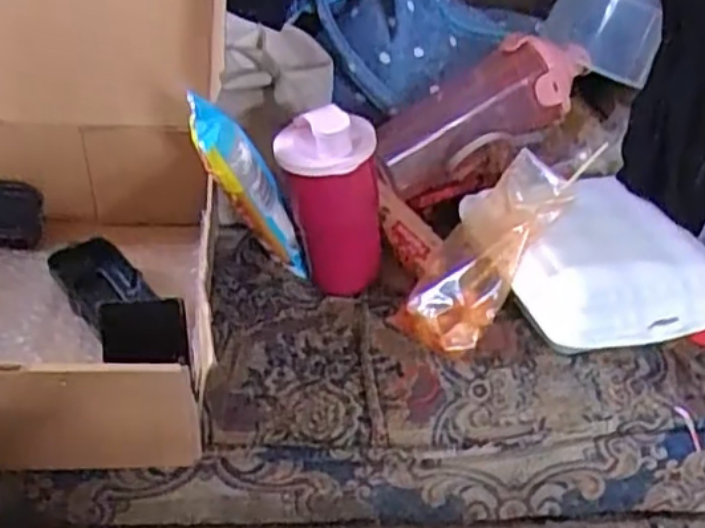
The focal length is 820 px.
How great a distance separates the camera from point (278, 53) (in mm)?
761

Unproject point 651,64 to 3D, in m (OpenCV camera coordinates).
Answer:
(0.269, -0.179, 0.738)

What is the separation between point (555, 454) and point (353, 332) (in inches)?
7.11

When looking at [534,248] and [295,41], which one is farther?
[295,41]

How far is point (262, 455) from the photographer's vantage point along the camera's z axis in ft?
1.784

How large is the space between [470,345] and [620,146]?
267 mm

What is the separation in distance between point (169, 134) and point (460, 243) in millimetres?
245

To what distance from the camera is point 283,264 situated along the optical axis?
699 mm

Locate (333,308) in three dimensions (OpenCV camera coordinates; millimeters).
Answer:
(-15, 37, 672)

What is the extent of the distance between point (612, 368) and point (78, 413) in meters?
0.395

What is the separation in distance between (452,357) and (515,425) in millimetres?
71

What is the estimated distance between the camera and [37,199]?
2.201 ft

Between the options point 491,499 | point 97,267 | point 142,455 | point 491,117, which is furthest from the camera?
point 491,117

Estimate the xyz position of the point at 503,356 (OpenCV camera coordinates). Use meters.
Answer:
(0.116, 0.071, 0.626)

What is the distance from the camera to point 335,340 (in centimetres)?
63.9

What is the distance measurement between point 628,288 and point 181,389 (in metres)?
0.341

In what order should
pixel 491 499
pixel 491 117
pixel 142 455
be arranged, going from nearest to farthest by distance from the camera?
pixel 142 455
pixel 491 499
pixel 491 117

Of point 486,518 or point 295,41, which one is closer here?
point 486,518

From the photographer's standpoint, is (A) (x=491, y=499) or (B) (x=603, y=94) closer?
(A) (x=491, y=499)

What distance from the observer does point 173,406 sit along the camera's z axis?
47.3cm

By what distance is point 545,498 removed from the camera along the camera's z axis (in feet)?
1.854

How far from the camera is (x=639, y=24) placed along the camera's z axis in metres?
0.760

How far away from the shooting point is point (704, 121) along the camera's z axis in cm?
69.4
